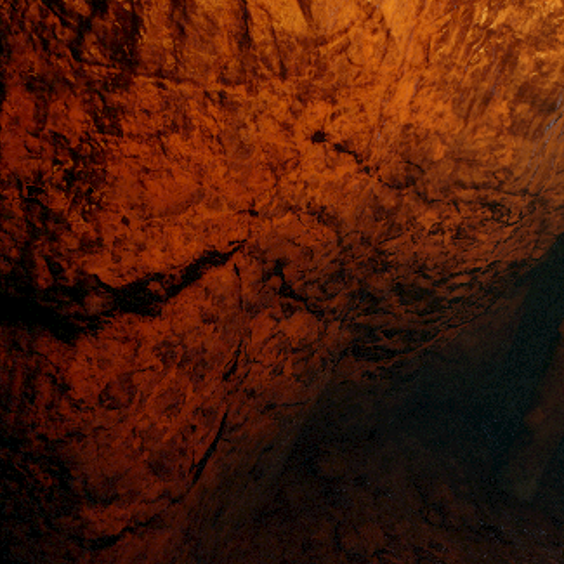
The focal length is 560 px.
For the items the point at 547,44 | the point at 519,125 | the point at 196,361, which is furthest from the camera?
the point at 519,125

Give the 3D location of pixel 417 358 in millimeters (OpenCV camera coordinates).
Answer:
(1139, 614, 4792)

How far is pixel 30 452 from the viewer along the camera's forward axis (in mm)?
2212

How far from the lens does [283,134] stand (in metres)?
2.53

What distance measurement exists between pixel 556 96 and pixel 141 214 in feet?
9.37

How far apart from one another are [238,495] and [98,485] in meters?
1.47

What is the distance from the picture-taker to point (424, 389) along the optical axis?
5.71m

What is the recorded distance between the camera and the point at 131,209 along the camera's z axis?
6.79 feet

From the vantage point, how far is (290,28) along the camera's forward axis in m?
2.19

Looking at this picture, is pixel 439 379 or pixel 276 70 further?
pixel 439 379

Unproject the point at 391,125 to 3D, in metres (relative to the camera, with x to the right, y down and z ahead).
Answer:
(0.61, -0.89, 3.06)

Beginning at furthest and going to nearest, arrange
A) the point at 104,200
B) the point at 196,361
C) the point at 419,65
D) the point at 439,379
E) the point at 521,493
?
the point at 439,379 → the point at 521,493 → the point at 419,65 → the point at 196,361 → the point at 104,200

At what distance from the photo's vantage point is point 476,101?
342 cm

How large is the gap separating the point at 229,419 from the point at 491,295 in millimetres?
2624

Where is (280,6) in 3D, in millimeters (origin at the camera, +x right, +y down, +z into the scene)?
(-6, -1109, 2117)

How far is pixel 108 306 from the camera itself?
7.06 feet

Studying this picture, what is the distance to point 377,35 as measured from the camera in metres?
2.58

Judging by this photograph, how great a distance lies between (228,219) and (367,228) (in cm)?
126

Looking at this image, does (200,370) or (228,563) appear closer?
(200,370)

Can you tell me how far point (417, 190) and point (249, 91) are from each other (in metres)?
1.69

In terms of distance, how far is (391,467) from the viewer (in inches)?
191

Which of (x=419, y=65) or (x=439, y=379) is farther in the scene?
(x=439, y=379)

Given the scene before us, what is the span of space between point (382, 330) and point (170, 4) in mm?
3081
